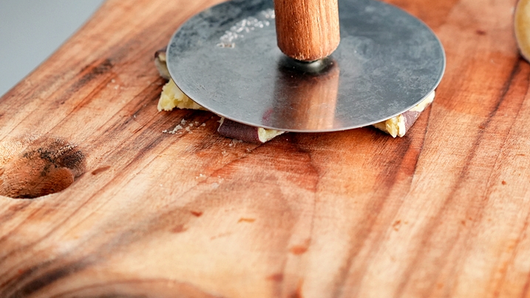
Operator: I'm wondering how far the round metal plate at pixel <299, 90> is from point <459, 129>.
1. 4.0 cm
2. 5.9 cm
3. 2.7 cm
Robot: 2
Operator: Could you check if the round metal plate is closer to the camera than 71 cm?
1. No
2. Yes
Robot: 2
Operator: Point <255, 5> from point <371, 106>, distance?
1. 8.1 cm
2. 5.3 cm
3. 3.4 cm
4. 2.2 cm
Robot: 1
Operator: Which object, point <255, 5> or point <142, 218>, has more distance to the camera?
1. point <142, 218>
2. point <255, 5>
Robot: 2
